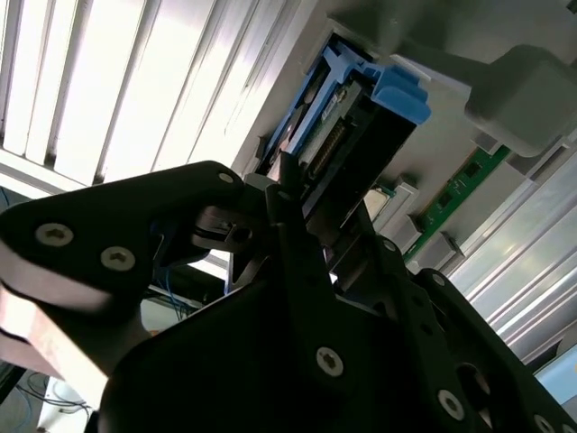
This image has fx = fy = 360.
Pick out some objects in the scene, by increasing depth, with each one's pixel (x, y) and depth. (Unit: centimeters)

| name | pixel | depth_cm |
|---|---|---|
| green circuit board | [480, 164] | 25.6 |
| gray plastic part | [407, 234] | 28.6 |
| gray plastic part | [436, 253] | 29.8 |

